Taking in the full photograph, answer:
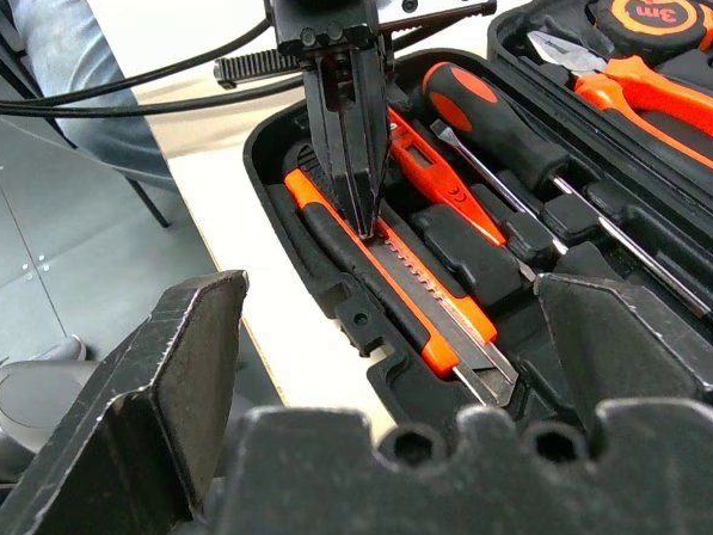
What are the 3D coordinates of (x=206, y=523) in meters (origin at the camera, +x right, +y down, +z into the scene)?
(-0.021, 0.037, 0.067)

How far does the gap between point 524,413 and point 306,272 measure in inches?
3.71

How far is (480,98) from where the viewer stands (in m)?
0.231

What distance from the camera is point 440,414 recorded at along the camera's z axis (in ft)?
0.518

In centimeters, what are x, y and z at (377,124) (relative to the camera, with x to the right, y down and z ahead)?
(0.9, -5.6, 18.8)

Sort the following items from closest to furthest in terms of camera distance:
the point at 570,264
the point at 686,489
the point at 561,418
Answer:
1. the point at 686,489
2. the point at 561,418
3. the point at 570,264

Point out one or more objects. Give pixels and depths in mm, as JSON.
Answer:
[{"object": "knife", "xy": [397, 278], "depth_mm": 191}]

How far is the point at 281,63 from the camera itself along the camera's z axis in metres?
0.205

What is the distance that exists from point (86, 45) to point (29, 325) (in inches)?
25.55

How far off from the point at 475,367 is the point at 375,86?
0.112 m

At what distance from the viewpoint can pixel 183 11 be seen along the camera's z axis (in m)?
0.362

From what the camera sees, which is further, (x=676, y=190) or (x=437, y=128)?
(x=437, y=128)

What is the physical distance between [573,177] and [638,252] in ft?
0.151

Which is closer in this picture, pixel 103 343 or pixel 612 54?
pixel 612 54

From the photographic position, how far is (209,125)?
28.2 cm

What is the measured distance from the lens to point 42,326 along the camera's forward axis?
1.077m

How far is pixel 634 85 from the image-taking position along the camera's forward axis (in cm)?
23.3

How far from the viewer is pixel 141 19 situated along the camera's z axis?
14.19 inches
